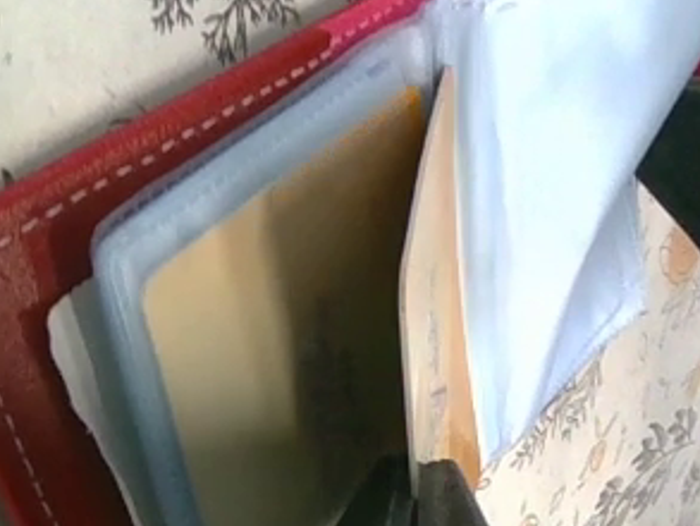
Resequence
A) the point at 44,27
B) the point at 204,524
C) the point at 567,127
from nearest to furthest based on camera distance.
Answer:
the point at 44,27 → the point at 204,524 → the point at 567,127

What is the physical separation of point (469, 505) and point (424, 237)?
41 millimetres

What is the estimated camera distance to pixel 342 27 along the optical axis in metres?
0.130

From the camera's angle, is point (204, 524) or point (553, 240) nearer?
point (204, 524)

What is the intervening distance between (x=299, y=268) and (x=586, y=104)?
6.8cm

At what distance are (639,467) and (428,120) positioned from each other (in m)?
0.204

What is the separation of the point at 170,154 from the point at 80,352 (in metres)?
0.023

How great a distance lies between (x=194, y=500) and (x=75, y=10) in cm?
5.4

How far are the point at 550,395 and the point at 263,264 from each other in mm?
96

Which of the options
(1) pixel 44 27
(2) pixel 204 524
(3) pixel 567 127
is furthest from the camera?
(3) pixel 567 127

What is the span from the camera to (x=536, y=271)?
175 millimetres

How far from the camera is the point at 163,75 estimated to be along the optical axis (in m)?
0.113

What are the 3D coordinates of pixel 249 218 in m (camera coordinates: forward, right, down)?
(0.115, -0.011, -0.005)

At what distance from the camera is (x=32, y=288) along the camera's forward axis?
100 mm

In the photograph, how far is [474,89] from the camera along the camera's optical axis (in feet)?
0.499

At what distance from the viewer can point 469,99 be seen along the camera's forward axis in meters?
0.153

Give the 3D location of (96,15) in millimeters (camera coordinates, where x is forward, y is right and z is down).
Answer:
(104, -24, -24)

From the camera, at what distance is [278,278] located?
0.403 ft

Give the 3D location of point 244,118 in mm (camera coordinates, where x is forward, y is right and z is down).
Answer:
(118, -11, -16)

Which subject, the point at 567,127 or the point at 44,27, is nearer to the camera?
the point at 44,27

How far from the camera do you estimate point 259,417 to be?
0.125 m

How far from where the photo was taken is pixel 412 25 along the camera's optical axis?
13.9cm

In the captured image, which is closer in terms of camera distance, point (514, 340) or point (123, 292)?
point (123, 292)
